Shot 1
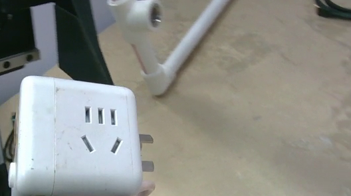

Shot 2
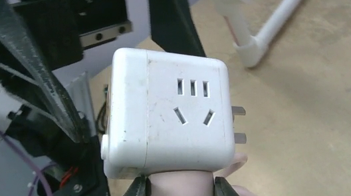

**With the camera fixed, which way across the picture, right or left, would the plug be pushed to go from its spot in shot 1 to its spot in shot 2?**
right

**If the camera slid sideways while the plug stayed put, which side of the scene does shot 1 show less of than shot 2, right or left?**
left

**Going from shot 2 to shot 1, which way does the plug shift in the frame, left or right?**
left

